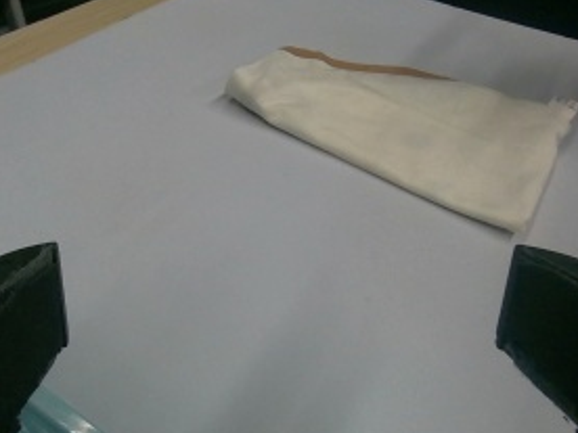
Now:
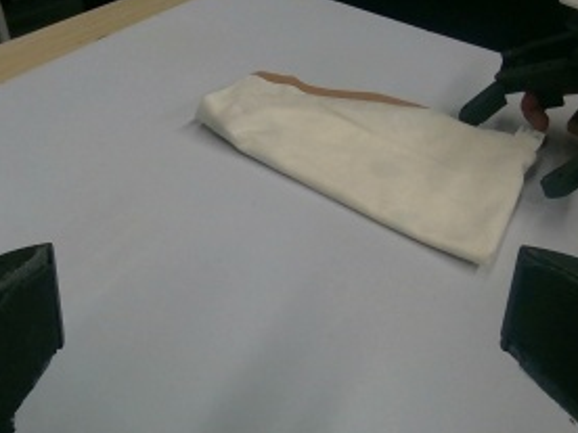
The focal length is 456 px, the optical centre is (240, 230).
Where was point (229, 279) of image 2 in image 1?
[265, 246]
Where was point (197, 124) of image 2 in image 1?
[227, 98]
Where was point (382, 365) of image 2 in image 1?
[420, 327]
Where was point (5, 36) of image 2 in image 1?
[23, 25]
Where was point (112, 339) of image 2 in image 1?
[154, 303]
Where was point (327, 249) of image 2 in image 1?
[361, 218]
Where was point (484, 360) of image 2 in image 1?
hidden
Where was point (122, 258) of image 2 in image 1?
[159, 226]
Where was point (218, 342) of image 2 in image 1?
[258, 305]
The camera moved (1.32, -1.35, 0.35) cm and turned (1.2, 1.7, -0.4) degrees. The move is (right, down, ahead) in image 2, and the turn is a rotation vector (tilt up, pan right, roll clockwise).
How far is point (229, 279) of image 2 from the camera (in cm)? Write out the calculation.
Match in image 1: (265, 246)
Lens distortion: small
Without the rotation = (265, 246) rotated by (-1.2, -1.7, 0.4) degrees = (251, 256)
Disparity in y = 256 − 279 = -23 px
Pixels from centre = 256 − 230 = 26 px
Depth = (focal length × move down − pixels from centre × move ahead) ÷ disparity = (456 × (-1.35) − 26 × 0.35) ÷ (-23) = (-615.6 − 9.1) ÷ (-23) = -624.7 ÷ (-23) = 27.2 cm
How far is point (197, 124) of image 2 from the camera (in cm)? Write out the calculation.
Match in image 1: (227, 98)
Lens distortion: small
Without the rotation = (227, 98) rotated by (-1.2, -1.7, 0.4) degrees = (214, 108)
Disparity in x = 214 − 197 = 17 px
Pixels from centre = 214 − 240 = -26 px
Depth = (focal length × move right − pixels from centre × move ahead) ÷ disparity = (456 × 1.32 − (-26) × 0.35) ÷ 17 = (601.92 − (-9.1)) ÷ 17 = 611.02 ÷ 17 = 35.9 cm
